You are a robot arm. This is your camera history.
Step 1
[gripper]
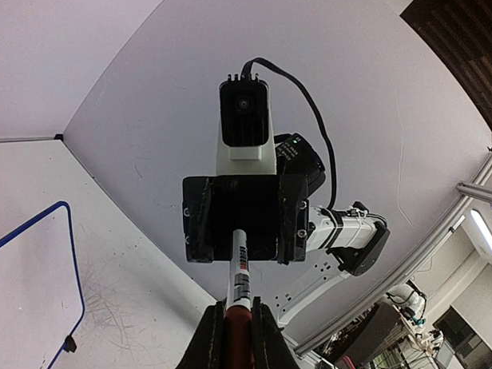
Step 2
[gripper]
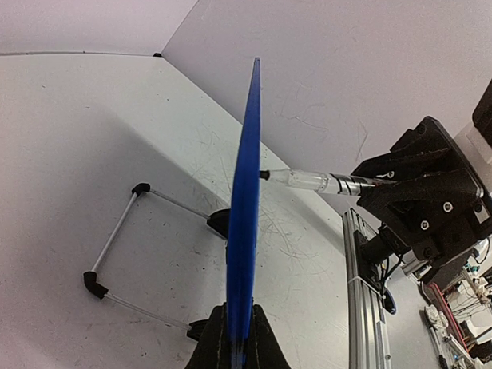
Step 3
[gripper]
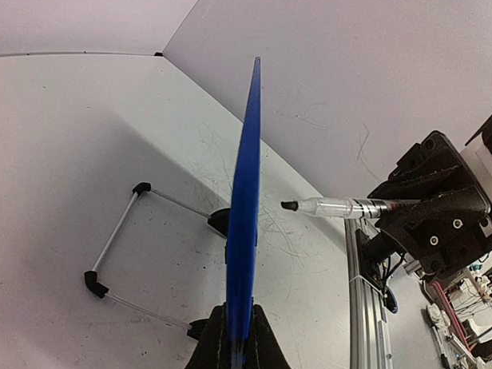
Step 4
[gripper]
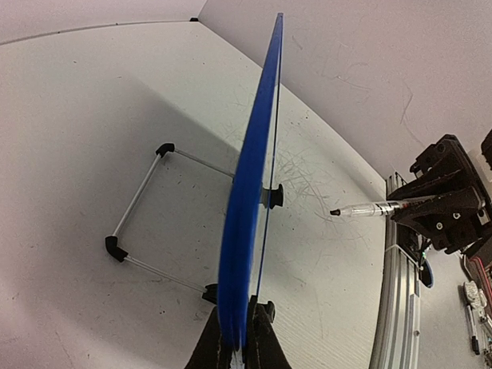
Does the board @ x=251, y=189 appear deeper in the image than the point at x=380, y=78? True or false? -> False.
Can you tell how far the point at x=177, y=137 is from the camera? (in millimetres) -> It's roughly 360 mm from the lens.
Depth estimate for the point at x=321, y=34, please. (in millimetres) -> I'd say 621 mm.
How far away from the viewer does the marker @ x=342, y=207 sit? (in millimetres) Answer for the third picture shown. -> Depth: 118 mm.
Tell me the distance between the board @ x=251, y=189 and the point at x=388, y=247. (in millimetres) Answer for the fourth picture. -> About 523 mm apart.
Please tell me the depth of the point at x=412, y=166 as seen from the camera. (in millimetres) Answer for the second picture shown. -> That's 145 mm.
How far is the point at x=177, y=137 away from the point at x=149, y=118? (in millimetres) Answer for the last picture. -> 48 mm
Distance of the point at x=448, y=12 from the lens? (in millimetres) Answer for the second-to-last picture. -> 490 mm or so.
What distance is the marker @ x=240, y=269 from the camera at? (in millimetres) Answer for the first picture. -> 127 mm from the camera.
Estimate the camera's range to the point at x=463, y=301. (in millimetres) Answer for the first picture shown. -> Roughly 2810 mm.
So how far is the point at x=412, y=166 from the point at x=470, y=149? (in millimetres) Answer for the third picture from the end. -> The distance is about 51 mm.
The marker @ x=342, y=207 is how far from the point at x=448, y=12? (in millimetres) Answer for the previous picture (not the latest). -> I get 788 mm.
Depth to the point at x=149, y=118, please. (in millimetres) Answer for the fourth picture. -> Approximately 352 mm.
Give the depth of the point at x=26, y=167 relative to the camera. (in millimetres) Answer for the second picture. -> Somewhere near 218 mm.
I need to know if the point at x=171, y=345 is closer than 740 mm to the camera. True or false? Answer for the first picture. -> True.
